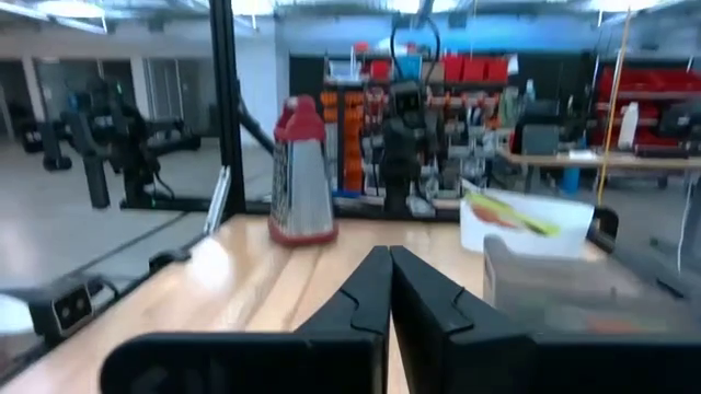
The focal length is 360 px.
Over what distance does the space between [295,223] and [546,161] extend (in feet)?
6.511

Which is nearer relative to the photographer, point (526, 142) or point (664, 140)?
point (526, 142)

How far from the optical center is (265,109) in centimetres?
520.0

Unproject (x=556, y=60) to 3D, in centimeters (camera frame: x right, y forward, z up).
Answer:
(250.8, 431.6, 169.7)

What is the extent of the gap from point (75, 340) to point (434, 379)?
0.460 meters

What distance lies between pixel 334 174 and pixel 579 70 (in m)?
3.468

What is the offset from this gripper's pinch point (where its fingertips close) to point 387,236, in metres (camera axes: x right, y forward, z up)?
(0.057, 0.578, -0.054)

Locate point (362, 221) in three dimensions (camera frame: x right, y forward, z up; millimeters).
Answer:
(22, 771, -48)

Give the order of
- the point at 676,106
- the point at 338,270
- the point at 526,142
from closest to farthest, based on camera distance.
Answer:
the point at 338,270
the point at 526,142
the point at 676,106

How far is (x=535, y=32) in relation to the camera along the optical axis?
180.58 inches

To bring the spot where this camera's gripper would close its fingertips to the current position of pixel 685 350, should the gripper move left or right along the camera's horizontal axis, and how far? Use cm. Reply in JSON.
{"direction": "right", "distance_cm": 2.2}

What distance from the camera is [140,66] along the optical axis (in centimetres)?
477.8

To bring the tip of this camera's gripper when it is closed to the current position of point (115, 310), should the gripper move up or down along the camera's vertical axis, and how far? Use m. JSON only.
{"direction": "down", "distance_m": 0.118}

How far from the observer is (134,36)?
4.685 m

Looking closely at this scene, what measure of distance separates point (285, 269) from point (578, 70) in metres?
4.957

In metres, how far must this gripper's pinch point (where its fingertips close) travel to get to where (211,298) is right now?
0.422

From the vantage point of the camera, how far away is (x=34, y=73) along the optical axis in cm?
446.1

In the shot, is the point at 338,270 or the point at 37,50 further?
the point at 37,50

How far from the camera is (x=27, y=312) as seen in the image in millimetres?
390

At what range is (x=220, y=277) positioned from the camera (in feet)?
1.715

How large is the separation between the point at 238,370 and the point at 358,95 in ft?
9.102

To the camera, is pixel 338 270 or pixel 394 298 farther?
pixel 338 270

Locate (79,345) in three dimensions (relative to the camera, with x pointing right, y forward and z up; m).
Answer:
(-0.288, 0.372, -0.154)

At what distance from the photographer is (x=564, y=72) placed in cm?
429.0

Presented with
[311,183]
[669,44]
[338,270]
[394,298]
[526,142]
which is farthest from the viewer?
[669,44]

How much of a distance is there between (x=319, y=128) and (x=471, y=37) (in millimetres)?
4958

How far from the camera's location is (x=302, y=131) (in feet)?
1.927
